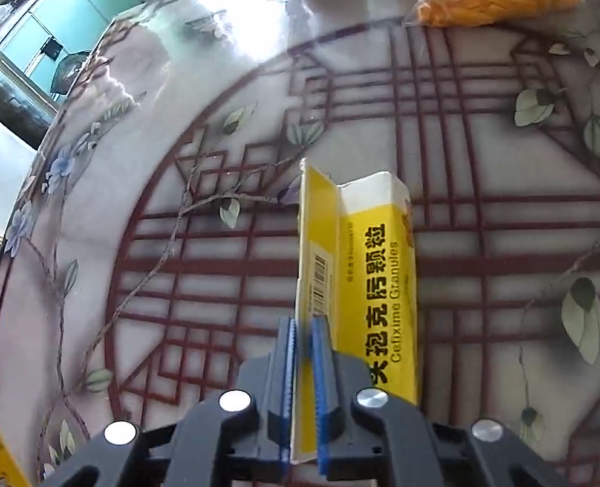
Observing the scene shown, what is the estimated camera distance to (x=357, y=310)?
141mm

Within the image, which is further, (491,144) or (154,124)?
(154,124)

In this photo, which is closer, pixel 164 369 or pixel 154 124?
pixel 164 369

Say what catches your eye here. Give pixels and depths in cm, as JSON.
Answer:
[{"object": "yellow-and-white medicine box", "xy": [367, 290], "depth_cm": 14.2}]

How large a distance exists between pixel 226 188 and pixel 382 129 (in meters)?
0.109

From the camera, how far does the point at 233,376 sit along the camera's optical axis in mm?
193

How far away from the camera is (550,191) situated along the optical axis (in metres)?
0.173

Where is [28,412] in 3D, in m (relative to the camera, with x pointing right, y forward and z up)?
(-0.233, 0.232, -0.147)

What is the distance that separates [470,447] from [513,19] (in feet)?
1.004

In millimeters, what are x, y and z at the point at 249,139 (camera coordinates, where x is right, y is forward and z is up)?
(-36, 257, 74)

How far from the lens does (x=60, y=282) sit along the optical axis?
27.1 cm

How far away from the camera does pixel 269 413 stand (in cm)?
8.0

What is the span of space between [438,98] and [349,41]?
97 mm

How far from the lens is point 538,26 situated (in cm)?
21.7

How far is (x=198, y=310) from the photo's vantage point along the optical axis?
0.216 meters

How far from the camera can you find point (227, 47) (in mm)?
318

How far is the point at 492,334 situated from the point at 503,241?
1.93 inches
